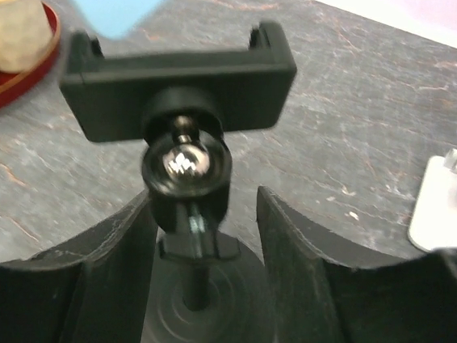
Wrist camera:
fingertip plane to the red tray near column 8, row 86 = 195 millimeters.
required lateral move for the red tray = Left.
hand lateral shift for the black round-based stand near column 236, row 315 = Right by 17 millimeters.
